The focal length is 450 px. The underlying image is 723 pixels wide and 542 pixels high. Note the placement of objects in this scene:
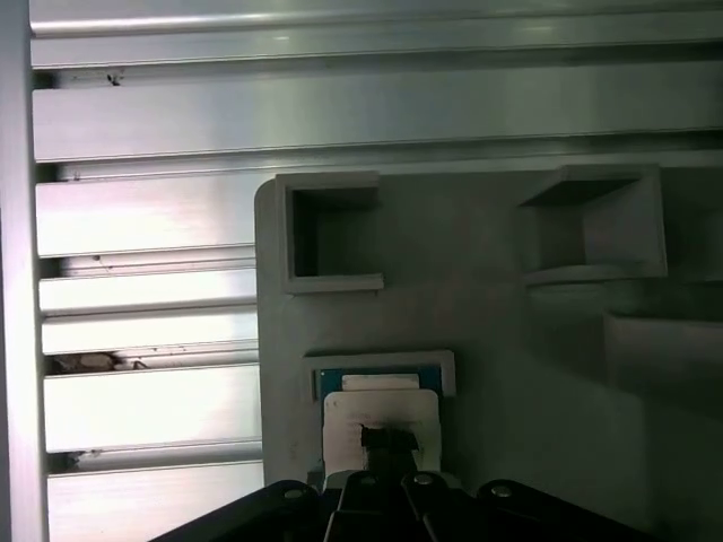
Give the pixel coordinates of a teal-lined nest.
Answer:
(332, 381)

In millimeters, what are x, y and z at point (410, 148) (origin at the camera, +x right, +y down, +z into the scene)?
(22, -55, 191)

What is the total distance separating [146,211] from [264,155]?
5.5 cm

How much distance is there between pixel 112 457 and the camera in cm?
18.3

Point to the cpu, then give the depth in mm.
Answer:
(380, 411), 164 mm

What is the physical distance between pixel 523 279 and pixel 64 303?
0.620 ft

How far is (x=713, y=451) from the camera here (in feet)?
0.602

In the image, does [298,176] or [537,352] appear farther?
[537,352]

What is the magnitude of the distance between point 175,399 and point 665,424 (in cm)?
20.2

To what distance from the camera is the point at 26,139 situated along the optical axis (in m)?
0.185

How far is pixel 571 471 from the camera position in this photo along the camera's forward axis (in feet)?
0.594

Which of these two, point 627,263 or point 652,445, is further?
point 652,445

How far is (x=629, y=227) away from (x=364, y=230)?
96 mm

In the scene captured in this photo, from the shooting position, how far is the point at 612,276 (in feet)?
0.478

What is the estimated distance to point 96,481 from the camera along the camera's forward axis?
0.592 ft

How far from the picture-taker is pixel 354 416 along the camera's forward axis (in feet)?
0.528

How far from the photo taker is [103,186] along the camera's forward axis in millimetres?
185

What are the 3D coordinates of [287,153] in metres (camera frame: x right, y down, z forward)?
(-0.030, -0.052, 0.188)
